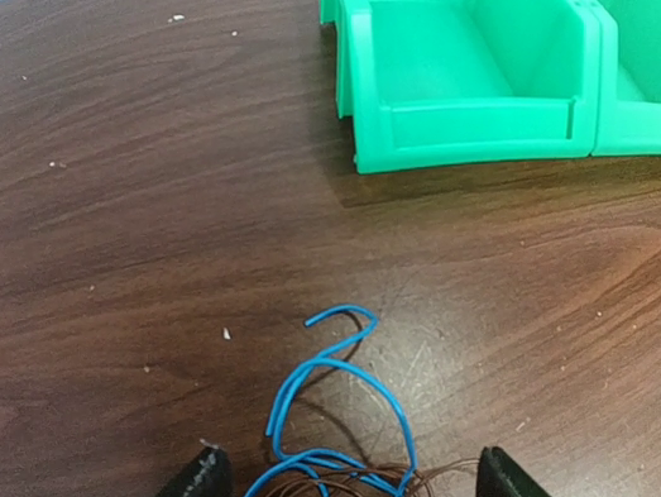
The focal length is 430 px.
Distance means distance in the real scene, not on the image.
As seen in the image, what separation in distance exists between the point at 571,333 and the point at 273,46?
23.8 centimetres

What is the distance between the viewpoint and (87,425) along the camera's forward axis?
0.497 ft

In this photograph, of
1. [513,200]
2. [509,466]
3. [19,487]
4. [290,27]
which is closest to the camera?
[509,466]

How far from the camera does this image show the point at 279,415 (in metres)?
0.156

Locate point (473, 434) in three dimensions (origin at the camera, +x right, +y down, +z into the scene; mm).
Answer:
(57, 75, 153)

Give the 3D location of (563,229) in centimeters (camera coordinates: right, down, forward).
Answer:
(11.8, -1.0, 19.4)

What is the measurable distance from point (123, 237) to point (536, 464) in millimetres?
213

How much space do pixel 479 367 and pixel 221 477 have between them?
11.7cm

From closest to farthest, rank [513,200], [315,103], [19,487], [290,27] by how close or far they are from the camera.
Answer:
[19,487] → [513,200] → [315,103] → [290,27]

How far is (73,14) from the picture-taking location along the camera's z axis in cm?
28.2

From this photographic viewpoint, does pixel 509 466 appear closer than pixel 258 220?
Yes

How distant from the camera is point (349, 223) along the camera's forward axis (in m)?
0.195

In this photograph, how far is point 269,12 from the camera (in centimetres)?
26.9

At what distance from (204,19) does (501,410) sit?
30.2cm

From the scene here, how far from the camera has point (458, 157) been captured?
0.583ft

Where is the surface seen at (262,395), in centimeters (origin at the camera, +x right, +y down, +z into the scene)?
(-2.7, 5.8, 16.0)

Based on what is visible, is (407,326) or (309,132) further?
(309,132)

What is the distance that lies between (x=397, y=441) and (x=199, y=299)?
0.333 feet

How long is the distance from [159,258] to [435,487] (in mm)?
154

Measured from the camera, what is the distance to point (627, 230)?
7.67 inches

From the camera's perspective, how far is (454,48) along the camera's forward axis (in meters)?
0.249

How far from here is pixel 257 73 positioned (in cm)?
23.9
